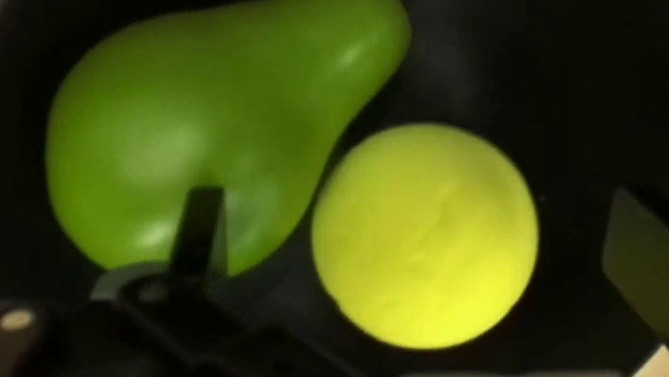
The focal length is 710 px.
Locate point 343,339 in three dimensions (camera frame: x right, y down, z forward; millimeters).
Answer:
(3, 48, 227)

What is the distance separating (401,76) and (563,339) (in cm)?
8.4

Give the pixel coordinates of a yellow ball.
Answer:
(424, 243)

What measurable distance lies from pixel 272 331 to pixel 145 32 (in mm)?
80

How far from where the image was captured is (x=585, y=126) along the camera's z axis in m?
0.186

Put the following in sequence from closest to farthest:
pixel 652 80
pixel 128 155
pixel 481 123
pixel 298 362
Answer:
pixel 298 362 → pixel 128 155 → pixel 652 80 → pixel 481 123

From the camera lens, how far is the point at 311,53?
15.7cm

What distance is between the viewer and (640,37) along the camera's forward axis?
15.9cm

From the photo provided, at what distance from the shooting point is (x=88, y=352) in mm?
101

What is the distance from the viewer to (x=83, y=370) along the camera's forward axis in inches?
3.85

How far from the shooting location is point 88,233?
0.491ft

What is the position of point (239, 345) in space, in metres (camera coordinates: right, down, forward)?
(-0.012, 0.020, 0.092)

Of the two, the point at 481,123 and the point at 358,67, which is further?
the point at 481,123

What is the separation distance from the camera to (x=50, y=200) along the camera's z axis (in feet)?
0.556

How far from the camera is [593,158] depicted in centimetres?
18.7

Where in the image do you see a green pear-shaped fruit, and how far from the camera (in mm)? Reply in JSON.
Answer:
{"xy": [192, 108], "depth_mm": 141}

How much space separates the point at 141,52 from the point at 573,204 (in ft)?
0.393

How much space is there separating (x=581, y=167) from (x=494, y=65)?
0.036 metres

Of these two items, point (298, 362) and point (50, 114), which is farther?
point (50, 114)
